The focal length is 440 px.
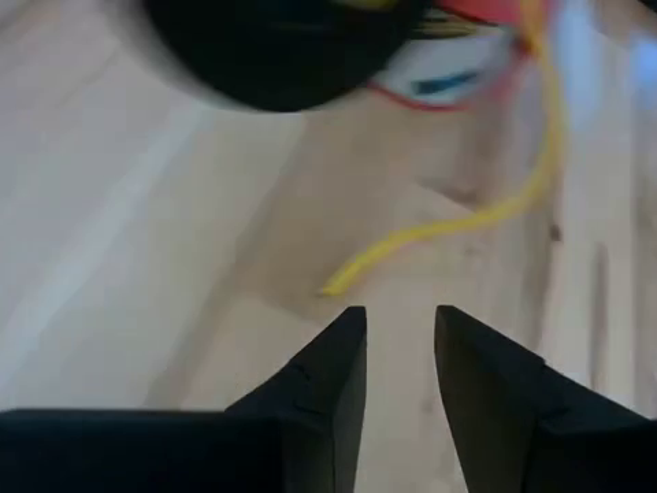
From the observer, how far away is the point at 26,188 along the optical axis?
0.485 ft

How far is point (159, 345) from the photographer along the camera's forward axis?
140 millimetres

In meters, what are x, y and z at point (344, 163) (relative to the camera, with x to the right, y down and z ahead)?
(0.007, -0.036, 0.193)

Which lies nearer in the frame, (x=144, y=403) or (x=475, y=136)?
(x=144, y=403)

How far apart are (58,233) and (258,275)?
0.065 m

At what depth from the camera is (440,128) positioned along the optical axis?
8.75 inches

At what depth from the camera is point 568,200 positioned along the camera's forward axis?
23.0cm

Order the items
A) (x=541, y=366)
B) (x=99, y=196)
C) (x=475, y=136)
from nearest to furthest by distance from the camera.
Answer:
(x=541, y=366), (x=99, y=196), (x=475, y=136)

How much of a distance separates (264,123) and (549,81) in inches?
7.65

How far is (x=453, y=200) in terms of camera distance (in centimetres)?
20.4

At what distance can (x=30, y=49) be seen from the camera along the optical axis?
170 millimetres

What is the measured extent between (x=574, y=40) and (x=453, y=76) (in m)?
0.171

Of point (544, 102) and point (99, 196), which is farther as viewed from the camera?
point (544, 102)

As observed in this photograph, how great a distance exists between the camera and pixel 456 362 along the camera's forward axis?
8.2cm

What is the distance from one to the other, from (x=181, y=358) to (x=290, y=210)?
0.068 metres

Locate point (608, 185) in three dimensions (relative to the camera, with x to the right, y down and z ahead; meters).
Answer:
(0.162, -0.035, 0.247)

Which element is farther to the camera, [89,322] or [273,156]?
[273,156]

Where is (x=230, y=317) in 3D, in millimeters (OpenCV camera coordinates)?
(-33, 24, 150)

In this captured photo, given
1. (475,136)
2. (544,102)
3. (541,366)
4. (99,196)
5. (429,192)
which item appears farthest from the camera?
(544,102)

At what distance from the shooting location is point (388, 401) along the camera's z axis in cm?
15.4

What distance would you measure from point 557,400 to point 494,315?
13.0cm

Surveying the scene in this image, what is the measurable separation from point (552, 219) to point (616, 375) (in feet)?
0.258

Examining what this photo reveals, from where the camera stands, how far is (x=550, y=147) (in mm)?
245
